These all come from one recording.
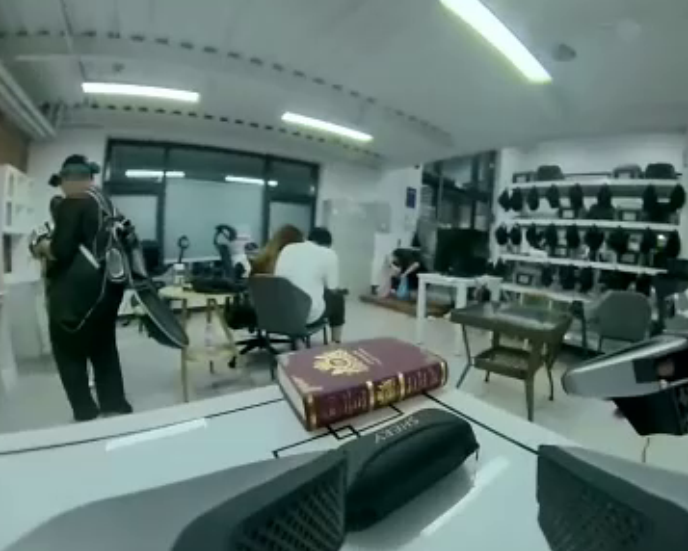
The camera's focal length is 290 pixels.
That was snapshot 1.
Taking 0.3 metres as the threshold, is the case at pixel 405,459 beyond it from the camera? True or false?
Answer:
False.
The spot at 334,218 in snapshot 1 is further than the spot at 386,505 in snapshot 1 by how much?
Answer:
5.12 metres.
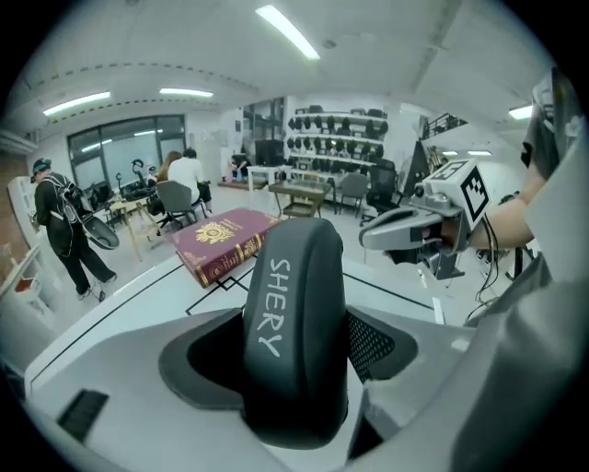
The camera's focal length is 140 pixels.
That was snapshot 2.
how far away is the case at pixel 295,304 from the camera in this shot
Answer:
0.08 metres.
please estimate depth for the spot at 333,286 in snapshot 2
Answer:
0.08 metres.
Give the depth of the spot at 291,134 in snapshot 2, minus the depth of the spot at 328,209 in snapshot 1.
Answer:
-2.65 metres.
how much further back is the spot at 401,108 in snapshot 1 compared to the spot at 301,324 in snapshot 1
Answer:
1.69 metres.
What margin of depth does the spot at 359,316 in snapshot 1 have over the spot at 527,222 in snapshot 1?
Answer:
1.59 metres.
